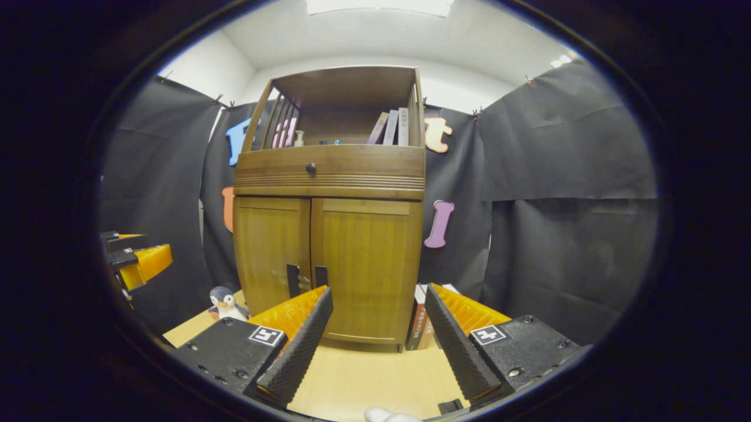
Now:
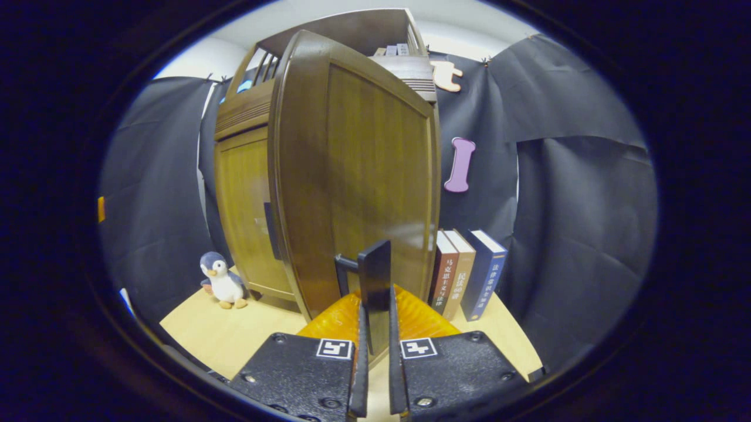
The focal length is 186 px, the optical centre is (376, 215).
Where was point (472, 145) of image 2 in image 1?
[451, 206]
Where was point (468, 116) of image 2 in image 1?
[451, 177]
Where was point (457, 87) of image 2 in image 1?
[445, 147]
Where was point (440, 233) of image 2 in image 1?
[417, 287]
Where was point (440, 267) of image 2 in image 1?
[416, 312]
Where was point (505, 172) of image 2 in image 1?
[479, 227]
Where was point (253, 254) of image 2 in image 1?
[265, 296]
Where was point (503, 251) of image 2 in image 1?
hidden
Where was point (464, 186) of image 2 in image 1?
[442, 243]
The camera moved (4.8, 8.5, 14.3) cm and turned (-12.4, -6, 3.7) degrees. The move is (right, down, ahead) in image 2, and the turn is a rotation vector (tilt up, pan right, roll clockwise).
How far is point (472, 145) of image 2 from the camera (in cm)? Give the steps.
Same point in image 1: (451, 206)
Lens distortion: too large to triangulate
Depth ≈ 79.0 cm
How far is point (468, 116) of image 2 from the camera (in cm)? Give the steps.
Same point in image 1: (451, 177)
Lens distortion: too large to triangulate
Depth ≈ 75.6 cm
